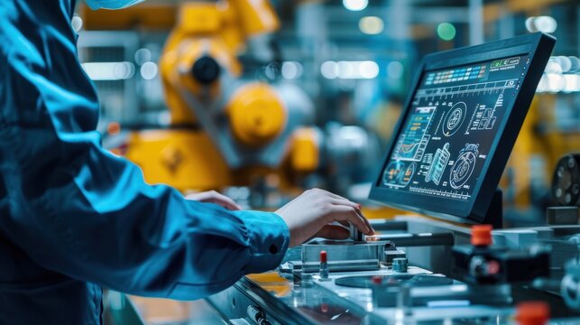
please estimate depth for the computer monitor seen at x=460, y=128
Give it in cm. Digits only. 229.5
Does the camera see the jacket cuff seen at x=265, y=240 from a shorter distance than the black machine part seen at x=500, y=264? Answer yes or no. No
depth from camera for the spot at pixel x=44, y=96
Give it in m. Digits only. 1.850
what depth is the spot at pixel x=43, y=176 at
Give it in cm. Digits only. 184.8
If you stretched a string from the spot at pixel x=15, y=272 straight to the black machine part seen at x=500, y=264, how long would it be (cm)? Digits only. 79.1
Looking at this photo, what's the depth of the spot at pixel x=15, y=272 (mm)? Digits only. 1955
